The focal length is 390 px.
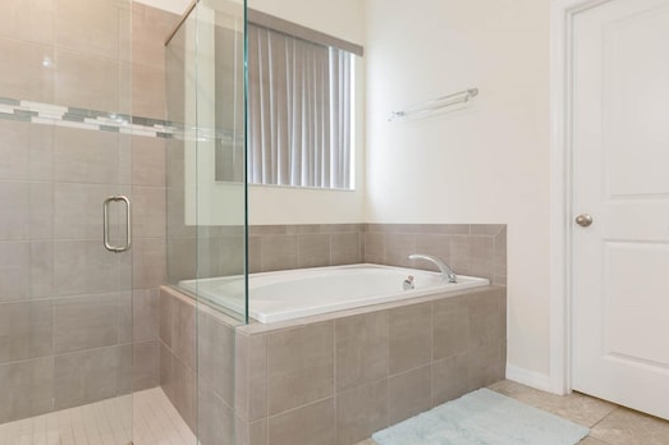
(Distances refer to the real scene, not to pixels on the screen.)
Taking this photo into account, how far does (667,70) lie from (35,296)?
2951mm

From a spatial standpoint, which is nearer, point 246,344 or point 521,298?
point 246,344

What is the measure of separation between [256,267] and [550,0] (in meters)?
2.17

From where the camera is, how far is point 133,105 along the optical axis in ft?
7.09

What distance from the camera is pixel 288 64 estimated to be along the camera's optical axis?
2.76 m

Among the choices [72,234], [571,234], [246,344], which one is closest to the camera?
[246,344]

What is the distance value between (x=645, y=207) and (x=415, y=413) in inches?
53.6

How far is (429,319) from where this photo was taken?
1.82 m

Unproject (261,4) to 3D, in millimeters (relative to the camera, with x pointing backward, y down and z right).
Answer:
(-2636, -1456, -493)

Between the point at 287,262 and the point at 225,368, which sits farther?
the point at 287,262

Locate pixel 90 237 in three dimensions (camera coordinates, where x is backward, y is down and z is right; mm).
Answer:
(-1782, 70, -1158)

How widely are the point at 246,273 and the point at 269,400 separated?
440mm

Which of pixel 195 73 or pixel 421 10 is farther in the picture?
pixel 421 10

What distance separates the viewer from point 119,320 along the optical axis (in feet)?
6.36

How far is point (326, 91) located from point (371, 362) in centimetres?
209

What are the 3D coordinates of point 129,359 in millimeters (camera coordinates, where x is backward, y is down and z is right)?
(-1976, 721, -1074)

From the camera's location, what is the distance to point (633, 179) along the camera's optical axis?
1.89 meters

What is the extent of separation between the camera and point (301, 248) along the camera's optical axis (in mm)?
2748

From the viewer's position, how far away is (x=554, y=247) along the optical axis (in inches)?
81.6

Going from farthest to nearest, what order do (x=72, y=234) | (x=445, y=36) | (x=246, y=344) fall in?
(x=445, y=36), (x=72, y=234), (x=246, y=344)

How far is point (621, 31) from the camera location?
75.8 inches

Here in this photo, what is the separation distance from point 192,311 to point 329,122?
181 centimetres

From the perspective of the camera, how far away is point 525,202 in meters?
2.19
